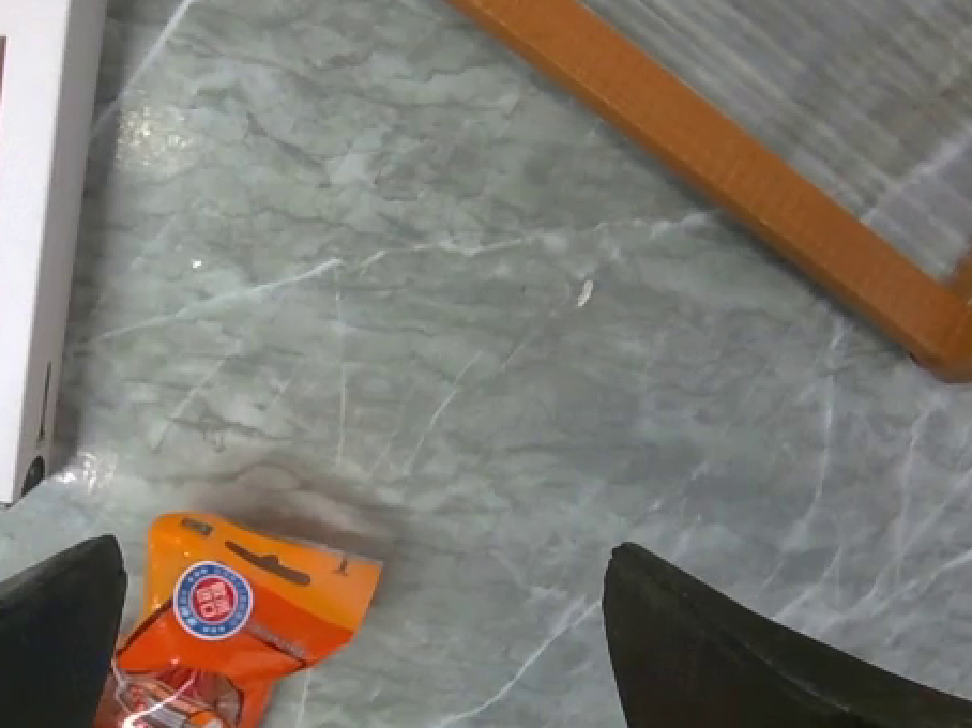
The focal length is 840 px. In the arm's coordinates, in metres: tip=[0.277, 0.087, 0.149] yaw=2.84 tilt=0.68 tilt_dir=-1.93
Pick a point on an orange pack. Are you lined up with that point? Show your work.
Orange pack: at (245, 607)
Spot straight below the gripper: (355, 432)
Offset right in the picture ~ -0.036 m
Offset up in the picture ~ -0.052 m
Picture right, in the arm's axes = (cos(yaw), sin(yaw)) = (cos(2.84), sin(2.84)) = (-0.955, 0.297)
Picture up, in the arm's axes = (-sin(yaw), cos(yaw)) = (-0.297, -0.955)
Move = offset right * picture right + offset up * picture up = -0.036 * (-0.955, 0.297) + (-0.052) * (-0.297, -0.955) = (0.050, 0.039) m
Target = tip + move = (0.277, 0.087) + (0.050, 0.039) = (0.327, 0.126) m
Length of the move = sqrt(0.050**2 + 0.039**2) = 0.063 m
Lined up (within 0.02 m)? 0.063 >= 0.02, so no
